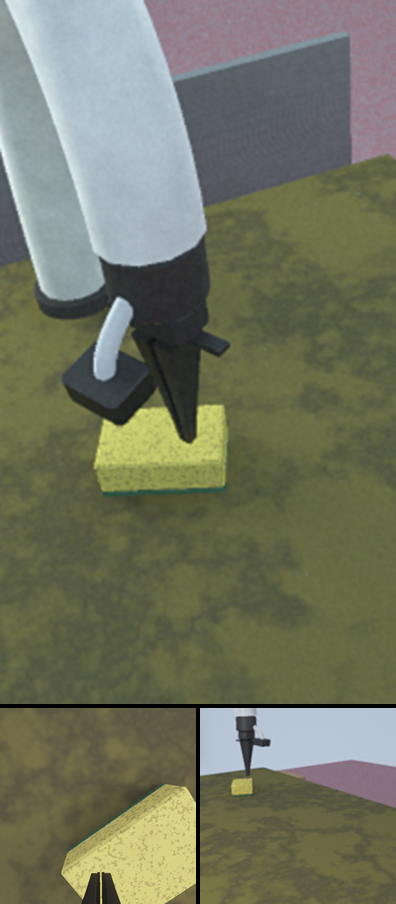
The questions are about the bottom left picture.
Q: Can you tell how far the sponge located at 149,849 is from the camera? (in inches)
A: I'd say 4.8 inches.
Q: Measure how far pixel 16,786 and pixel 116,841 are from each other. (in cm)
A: Just about 9.3 centimeters.
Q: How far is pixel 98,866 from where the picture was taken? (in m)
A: Maybe 0.124 meters.
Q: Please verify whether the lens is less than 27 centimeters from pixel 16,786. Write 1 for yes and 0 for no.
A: 1
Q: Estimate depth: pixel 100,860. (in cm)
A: Around 12.3 centimeters.
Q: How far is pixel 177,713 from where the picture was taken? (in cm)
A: Maybe 14.4 centimeters.
